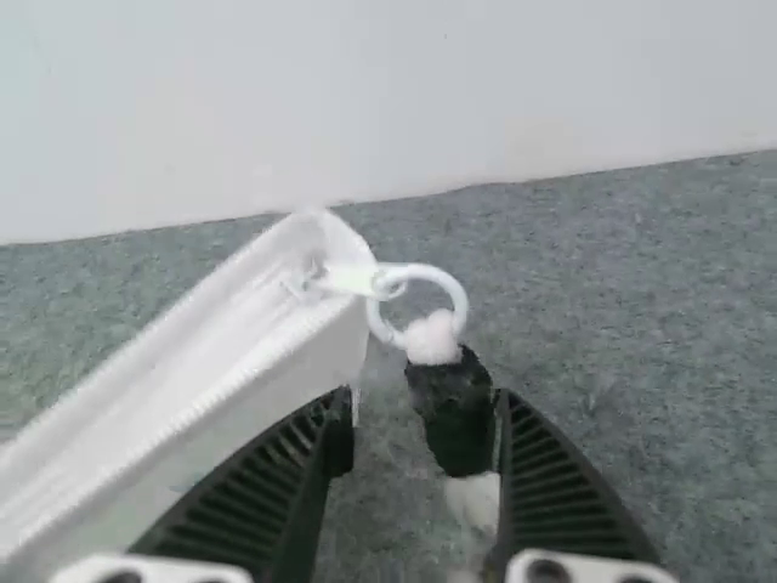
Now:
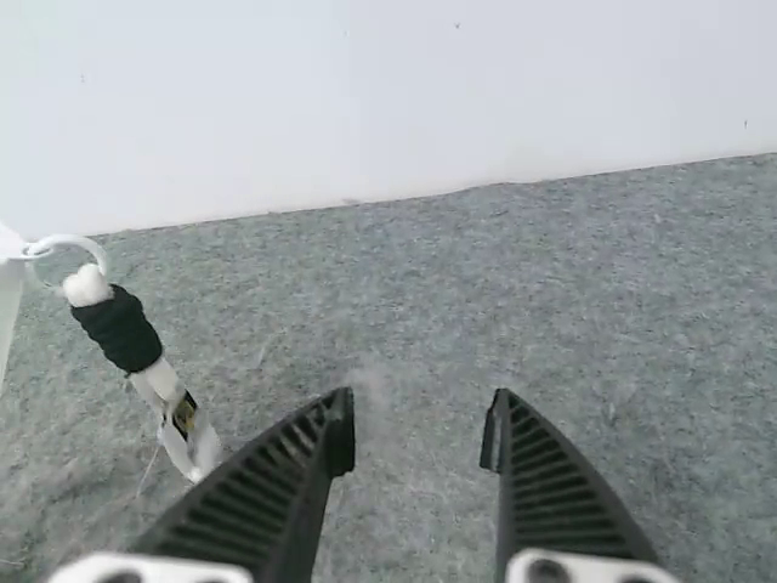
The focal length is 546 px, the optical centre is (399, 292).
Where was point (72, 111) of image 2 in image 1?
[74, 116]
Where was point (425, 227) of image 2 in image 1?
[418, 227]
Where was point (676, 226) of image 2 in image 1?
[656, 225]
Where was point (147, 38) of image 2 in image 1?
[147, 46]
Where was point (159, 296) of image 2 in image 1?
[163, 296]
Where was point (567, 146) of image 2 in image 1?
[553, 147]
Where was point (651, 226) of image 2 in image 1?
[632, 225]
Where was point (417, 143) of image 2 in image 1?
[409, 145]
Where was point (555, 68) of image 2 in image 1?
[541, 74]
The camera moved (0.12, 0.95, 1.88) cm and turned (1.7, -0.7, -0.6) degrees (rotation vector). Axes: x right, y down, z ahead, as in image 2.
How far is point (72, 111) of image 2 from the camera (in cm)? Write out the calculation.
Same point in image 1: (74, 116)
Lens distortion: small
Corrected for the turn = (74, 116) rotated by (-1.7, 0.7, 0.6) degrees = (88, 132)
Shift in y = 132 - 111 = 21 px
Pixels from centre = 132 - 292 = -160 px
Depth = (focal length * move down - pixels from centre * move ahead) / shift = (546 * 0.95 - (-160) * 1.88) / 21 = (518.7 - (-300.8)) / 21 = 819.5 / 21 = 39.0 cm
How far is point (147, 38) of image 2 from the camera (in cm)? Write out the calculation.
Same point in image 1: (147, 46)
Lens distortion: small
Corrected for the turn = (147, 46) rotated by (-1.7, 0.7, 0.6) degrees = (161, 64)
Shift in y = 64 - 38 = 26 px
Pixels from centre = 64 - 292 = -228 px
Depth = (focal length * move down - pixels from centre * move ahead) / shift = (546 * 0.95 - (-228) * 1.88) / 26 = (518.7 - (-428.64)) / 26 = 947.34 / 26 = 36.4 cm
